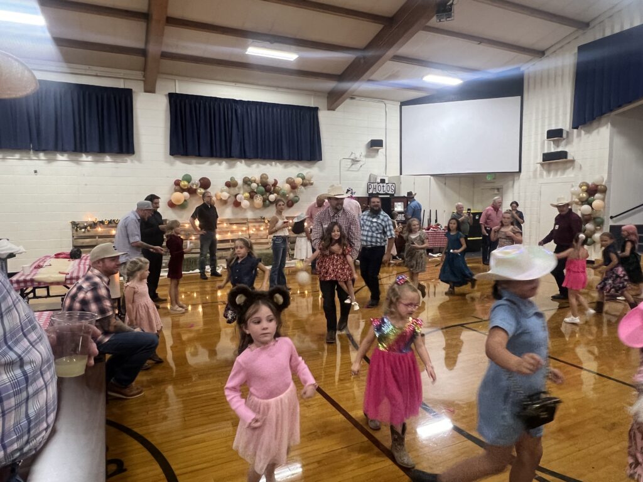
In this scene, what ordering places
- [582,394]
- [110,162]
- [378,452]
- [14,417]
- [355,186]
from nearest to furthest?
[14,417] → [378,452] → [582,394] → [110,162] → [355,186]

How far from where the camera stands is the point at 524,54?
9953 mm

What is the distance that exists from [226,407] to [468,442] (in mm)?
1725

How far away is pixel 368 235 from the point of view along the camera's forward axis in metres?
5.54

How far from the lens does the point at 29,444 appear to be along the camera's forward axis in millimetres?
1071

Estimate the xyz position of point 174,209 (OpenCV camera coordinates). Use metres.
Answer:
(-3.47, -0.75, 9.48)

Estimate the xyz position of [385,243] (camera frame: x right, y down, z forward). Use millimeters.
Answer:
(881, 30, 5551)

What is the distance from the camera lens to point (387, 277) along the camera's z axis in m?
8.12

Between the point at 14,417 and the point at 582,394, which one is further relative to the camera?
the point at 582,394

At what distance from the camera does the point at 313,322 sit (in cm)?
517

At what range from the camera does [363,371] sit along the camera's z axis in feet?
11.8

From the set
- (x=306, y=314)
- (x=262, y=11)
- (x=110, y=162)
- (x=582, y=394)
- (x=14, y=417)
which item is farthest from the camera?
(x=110, y=162)

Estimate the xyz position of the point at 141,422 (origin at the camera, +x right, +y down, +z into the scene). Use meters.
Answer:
(-1.26, 1.27, 2.82)

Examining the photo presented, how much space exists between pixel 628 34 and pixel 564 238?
5.64 meters

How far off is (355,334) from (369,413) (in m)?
2.18

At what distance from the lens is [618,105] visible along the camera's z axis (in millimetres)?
8547

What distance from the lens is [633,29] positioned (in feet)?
26.7

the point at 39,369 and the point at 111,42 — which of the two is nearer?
the point at 39,369

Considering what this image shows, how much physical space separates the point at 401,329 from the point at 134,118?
347 inches

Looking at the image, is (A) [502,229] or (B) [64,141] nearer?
(A) [502,229]

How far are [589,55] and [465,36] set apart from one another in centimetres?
312

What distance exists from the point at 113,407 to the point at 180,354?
1057 mm

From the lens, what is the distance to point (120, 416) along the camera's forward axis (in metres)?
2.89
